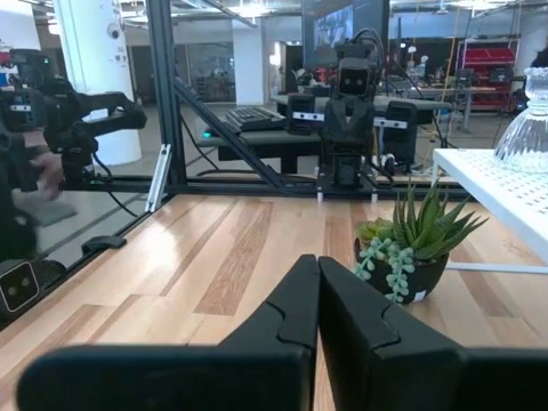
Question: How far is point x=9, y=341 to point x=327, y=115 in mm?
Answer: 473

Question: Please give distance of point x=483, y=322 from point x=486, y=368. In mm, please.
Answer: 404

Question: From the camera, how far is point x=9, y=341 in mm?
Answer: 365

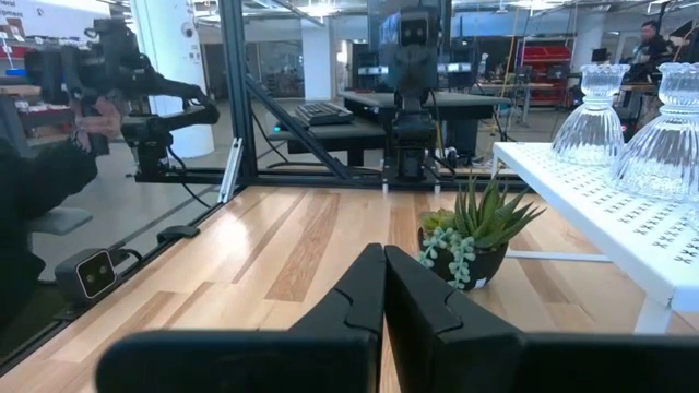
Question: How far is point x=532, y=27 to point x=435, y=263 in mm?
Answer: 4355

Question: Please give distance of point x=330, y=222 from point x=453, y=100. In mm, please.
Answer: 737

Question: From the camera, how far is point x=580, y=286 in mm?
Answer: 415

